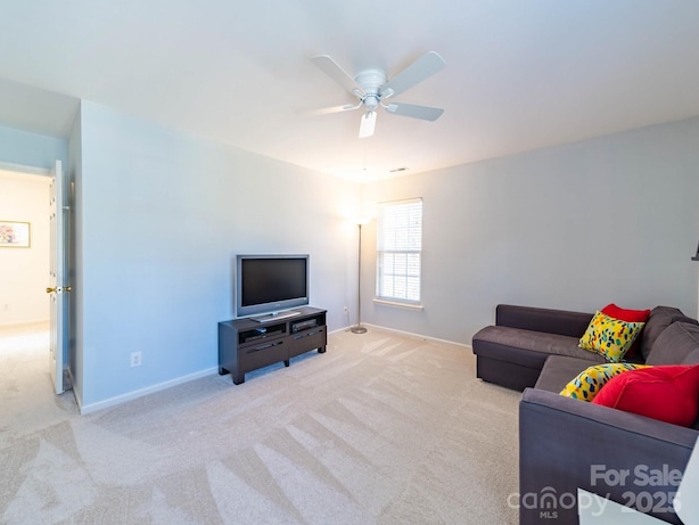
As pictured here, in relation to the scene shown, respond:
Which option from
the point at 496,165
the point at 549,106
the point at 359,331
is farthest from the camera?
the point at 359,331

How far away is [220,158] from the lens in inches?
127

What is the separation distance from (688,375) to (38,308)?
8.02 metres

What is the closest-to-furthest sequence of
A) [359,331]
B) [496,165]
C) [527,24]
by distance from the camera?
1. [527,24]
2. [496,165]
3. [359,331]

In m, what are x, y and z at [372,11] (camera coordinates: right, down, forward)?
(0.11, -1.24, 1.45)

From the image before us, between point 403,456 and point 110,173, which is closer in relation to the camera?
point 403,456

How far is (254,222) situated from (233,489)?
266 centimetres

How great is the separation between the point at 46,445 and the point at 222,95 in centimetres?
278

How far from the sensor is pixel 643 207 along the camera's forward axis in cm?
295

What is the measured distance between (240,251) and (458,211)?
293 cm

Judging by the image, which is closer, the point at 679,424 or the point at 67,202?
the point at 679,424

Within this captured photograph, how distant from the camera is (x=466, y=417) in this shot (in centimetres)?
244

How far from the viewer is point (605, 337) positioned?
258 centimetres

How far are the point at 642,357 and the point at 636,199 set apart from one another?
1.55 metres

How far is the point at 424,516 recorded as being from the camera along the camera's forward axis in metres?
1.53

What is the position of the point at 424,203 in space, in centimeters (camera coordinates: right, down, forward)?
(111, -89, 444)

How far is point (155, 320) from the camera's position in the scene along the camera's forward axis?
2792mm

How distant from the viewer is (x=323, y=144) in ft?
10.7

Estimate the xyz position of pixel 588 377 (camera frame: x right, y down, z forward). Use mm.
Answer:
(1220, 589, 1547)

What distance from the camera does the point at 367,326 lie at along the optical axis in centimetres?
516

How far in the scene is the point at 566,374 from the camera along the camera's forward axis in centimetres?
216

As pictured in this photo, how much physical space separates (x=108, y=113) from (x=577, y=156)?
15.1 feet

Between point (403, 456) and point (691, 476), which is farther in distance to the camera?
point (403, 456)
